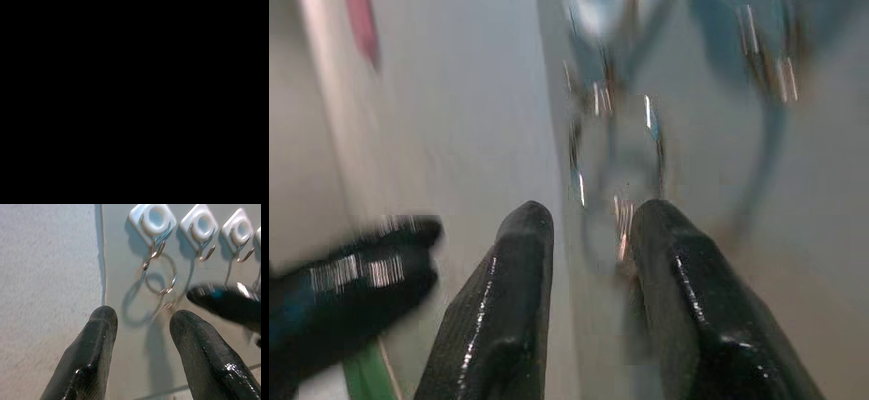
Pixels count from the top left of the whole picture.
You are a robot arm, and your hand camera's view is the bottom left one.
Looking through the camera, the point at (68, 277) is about 6 in away.
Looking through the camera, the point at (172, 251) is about 7 in away.
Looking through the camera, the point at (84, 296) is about 6 in away.
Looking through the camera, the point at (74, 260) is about 6 in away.
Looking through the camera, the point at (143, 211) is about 6 in away.
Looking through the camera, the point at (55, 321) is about 6 in away.
